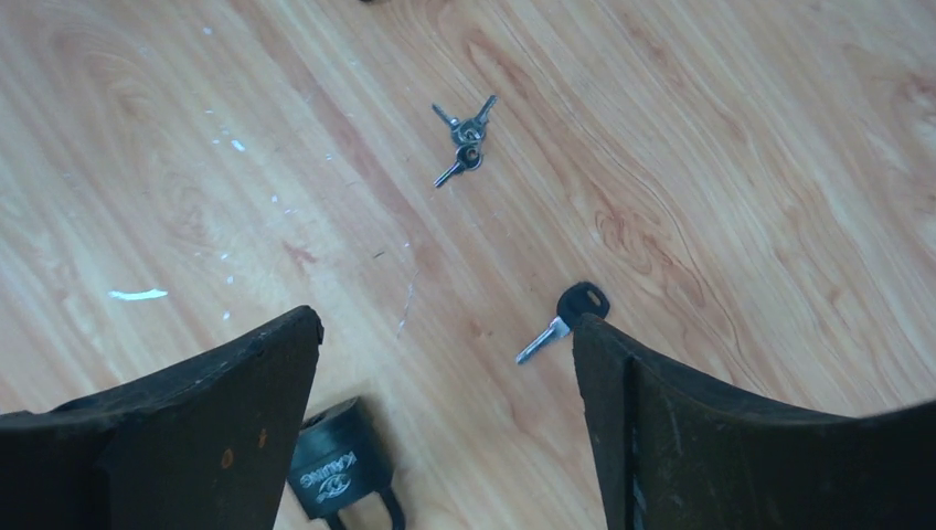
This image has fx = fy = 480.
Would packing the black KAIJING padlock away shrink the tally of items right of the gripper in the camera's view?
Answer:
no
Which way would a fan aimed from the key at pixel (583, 298) at the black KAIJING padlock push the air, left or right as seen by the camera?
Answer:
left
